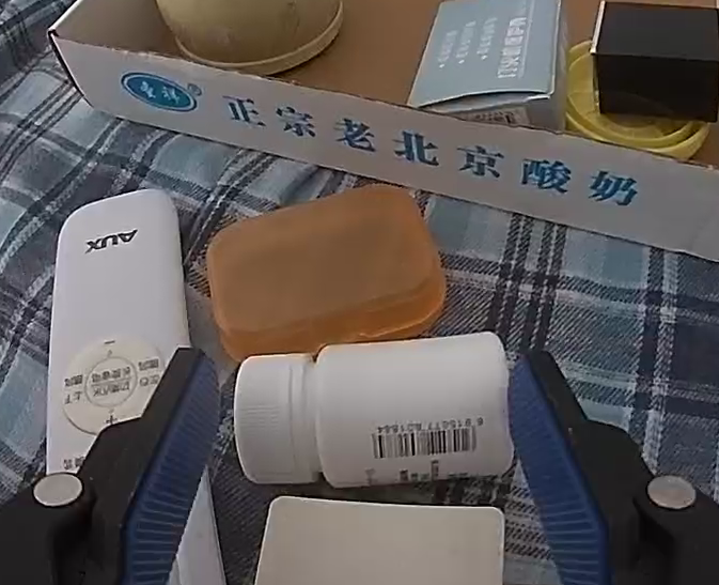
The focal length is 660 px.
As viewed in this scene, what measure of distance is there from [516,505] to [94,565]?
0.103m

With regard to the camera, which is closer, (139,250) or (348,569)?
(348,569)

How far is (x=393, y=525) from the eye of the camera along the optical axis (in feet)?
0.416

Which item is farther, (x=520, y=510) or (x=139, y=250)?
(x=139, y=250)

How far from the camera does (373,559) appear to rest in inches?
4.83

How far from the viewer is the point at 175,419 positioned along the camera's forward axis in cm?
9.9

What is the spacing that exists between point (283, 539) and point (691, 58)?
0.164m

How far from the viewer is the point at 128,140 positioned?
0.736 feet

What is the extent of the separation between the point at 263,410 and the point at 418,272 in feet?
0.174

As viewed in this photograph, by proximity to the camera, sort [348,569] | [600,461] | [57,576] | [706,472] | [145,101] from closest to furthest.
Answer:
[57,576] < [600,461] < [348,569] < [706,472] < [145,101]

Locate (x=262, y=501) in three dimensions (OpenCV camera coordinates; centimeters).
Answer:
(-2.3, 5.1, 15.3)

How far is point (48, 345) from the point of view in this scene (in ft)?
0.589

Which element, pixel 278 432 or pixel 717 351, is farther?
pixel 717 351

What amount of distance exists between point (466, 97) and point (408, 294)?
0.065 metres

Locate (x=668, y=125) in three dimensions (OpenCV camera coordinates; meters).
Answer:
(0.099, -0.050, 0.188)

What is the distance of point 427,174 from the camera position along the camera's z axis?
189 millimetres

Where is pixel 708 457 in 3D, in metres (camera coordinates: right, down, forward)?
(0.087, 0.044, 0.145)

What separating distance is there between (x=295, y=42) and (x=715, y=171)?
150 millimetres

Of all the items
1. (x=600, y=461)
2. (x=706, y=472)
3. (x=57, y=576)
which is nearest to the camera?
(x=57, y=576)

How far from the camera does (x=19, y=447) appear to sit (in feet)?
0.536

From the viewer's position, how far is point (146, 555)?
79mm

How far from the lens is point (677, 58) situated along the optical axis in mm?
165

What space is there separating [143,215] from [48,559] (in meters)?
0.139
